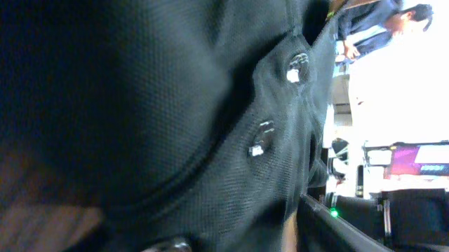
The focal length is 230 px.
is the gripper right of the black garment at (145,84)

yes

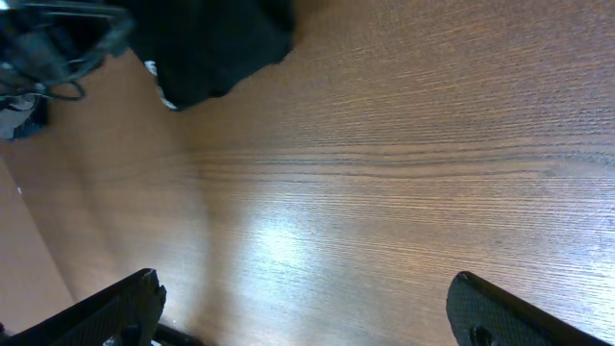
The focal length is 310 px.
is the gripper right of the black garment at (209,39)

yes

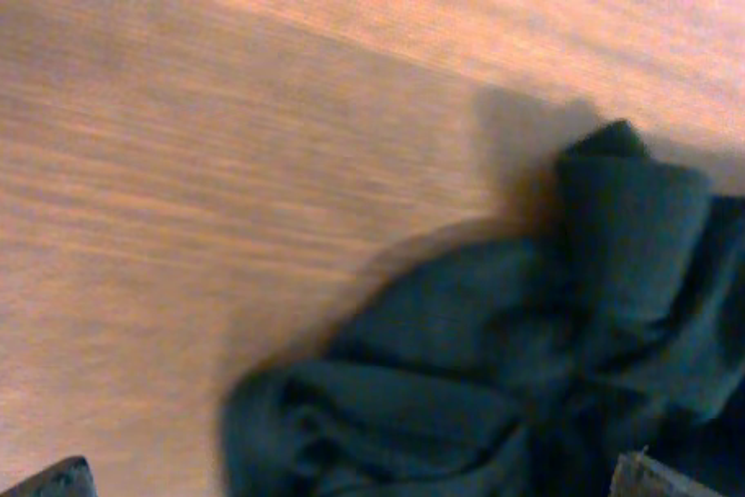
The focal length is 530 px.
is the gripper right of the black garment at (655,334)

no

